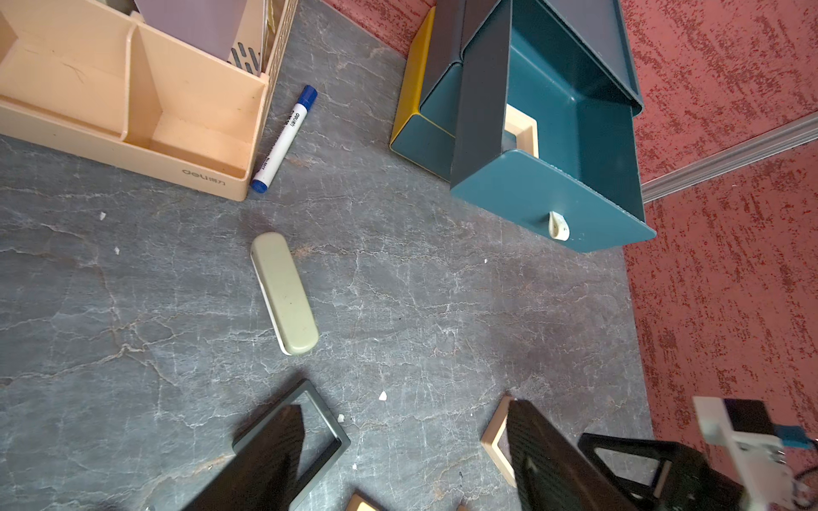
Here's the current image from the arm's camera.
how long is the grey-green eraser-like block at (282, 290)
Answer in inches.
I make the grey-green eraser-like block at (282, 290) about 4.1 inches.
